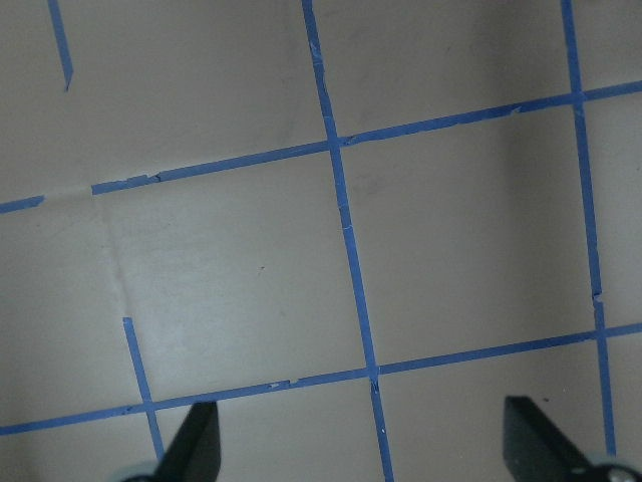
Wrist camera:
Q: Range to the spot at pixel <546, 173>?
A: 18.0in
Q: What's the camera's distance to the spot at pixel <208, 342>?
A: 19.5in
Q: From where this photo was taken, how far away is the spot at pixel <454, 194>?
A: 18.3in
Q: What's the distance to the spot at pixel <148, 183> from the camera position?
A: 18.6in
